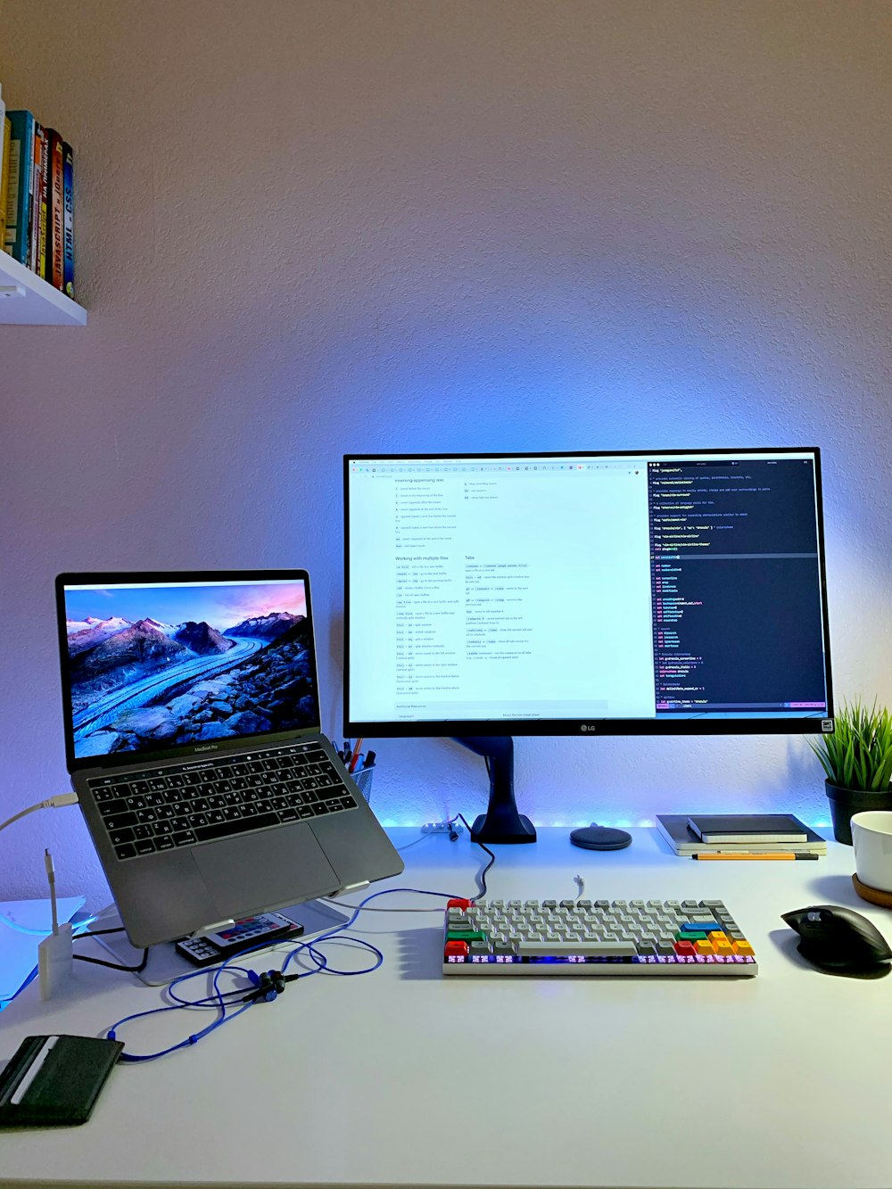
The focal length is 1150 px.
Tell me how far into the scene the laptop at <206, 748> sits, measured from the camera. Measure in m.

Looks like 1.30 m.

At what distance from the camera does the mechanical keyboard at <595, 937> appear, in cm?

The camera is 112 cm from the mechanical keyboard at <595, 937>.

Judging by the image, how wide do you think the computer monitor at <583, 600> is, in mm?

I'd estimate 603 mm.

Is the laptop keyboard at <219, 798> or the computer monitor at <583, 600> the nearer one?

The laptop keyboard, I think.

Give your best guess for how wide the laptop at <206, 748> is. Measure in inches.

I'd say 11 in.

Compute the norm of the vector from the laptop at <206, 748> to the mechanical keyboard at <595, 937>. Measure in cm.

Best guess: 48 cm.

